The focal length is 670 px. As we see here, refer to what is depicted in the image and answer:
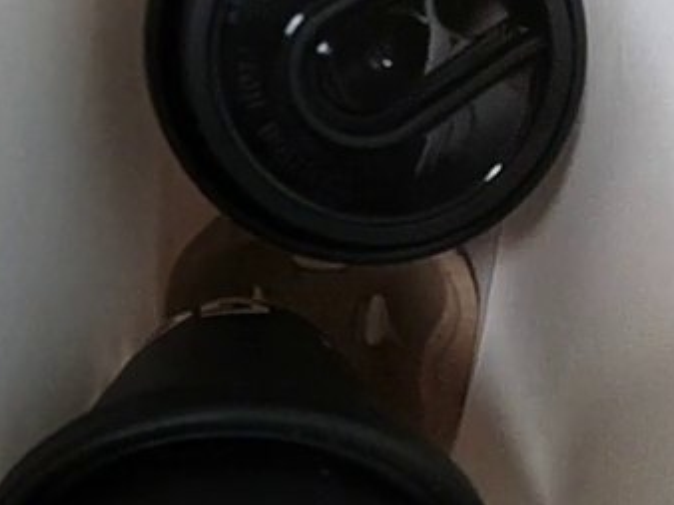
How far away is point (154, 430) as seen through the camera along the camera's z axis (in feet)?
0.27

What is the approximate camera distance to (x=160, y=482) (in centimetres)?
7.8

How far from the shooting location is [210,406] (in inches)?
3.27

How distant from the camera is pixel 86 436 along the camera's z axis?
81 mm

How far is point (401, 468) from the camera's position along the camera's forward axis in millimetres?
86

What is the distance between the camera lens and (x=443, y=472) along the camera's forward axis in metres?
0.09

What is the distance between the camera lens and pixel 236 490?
7.7 centimetres

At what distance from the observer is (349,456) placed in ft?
0.28
